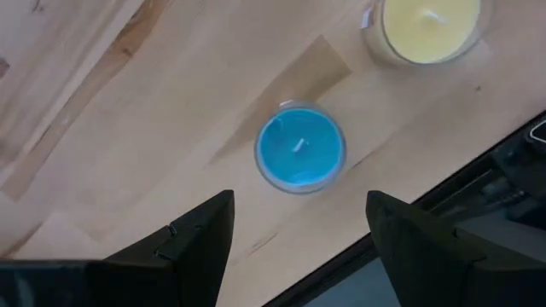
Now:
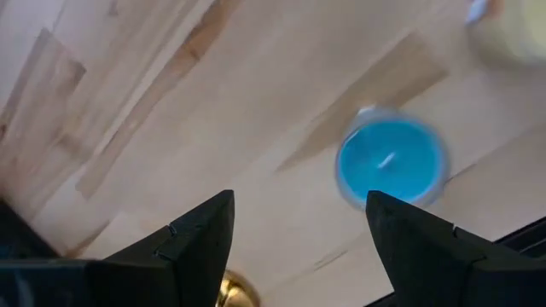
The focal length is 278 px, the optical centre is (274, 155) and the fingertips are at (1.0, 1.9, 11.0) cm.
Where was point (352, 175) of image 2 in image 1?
[272, 160]
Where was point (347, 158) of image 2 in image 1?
[266, 143]
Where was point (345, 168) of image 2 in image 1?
[265, 153]
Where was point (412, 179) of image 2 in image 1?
[319, 161]
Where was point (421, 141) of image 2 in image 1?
[325, 128]
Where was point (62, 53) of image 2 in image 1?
out of view
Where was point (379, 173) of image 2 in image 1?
[294, 157]
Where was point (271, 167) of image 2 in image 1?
[203, 160]
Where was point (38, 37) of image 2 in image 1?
out of view
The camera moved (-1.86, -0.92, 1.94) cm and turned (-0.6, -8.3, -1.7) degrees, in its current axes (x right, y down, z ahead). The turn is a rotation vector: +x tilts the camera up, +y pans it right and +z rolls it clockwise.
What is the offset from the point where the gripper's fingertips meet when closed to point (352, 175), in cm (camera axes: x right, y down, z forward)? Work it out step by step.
Same point in image 1: (272, 160)
Lens distortion: small
Corrected for the turn = (272, 160) rotated by (0.6, 8.3, 1.7) degrees = (312, 158)
Shift in x = 312 - 352 = -40 px
Pixels from centre = 312 - 274 = 38 px
Depth = (focal length * move right - pixels from centre * move ahead) / shift = (278 * (-1.86) - 38 * 1.94) / (-40) = (-517.08 - 73.72) / (-40) = -590.8 / (-40) = 14.8 cm
Right of the camera = (x - centre x) * depth / focal length = (352 - 274) * 14.8 / 278 = 4.2 cm
Down from the camera = (y - centre y) * depth / focal length = (175 - 155) * 14.8 / 278 = 1.1 cm
From the fingertips = (right, down, depth) - fingertips = (4.2, 1.1, 14.8) - (1.0, 1.9, 11.0) = (3.2, -0.8, 3.8) cm
Is that point where the fingertips would close? no
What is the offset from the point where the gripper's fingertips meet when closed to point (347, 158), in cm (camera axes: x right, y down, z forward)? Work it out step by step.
Same point in image 1: (266, 143)
Lens distortion: small
Corrected for the turn = (266, 143) rotated by (0.6, 8.3, 1.7) degrees = (307, 140)
Shift in x = 307 - 347 = -40 px
Pixels from centre = 307 - 274 = 33 px
Depth = (focal length * move right - pixels from centre * move ahead) / shift = (278 * (-1.86) - 33 * 1.94) / (-40) = (-517.08 - 64.02) / (-40) = -581.1 / (-40) = 14.5 cm
Right of the camera = (x - centre x) * depth / focal length = (347 - 274) * 14.5 / 278 = 3.8 cm
Down from the camera = (y - centre y) * depth / focal length = (158 - 155) * 14.5 / 278 = 0.2 cm
From the fingertips = (right, down, depth) - fingertips = (3.8, 0.2, 14.5) - (1.0, 1.9, 11.0) = (2.8, -1.7, 3.5) cm
Is that point where the fingertips would close? no
